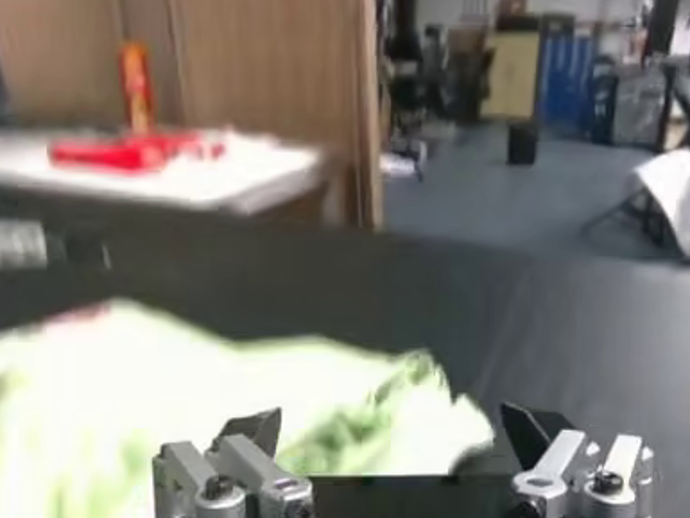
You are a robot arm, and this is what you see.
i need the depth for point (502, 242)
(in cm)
Approx. 319.4 cm.
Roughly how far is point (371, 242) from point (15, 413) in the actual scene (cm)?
Approx. 39.5 cm.
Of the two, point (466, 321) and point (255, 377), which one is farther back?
Point (466, 321).
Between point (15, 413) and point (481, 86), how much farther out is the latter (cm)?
Approx. 714.4 cm.
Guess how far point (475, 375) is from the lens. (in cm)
Approx. 38.7 cm.
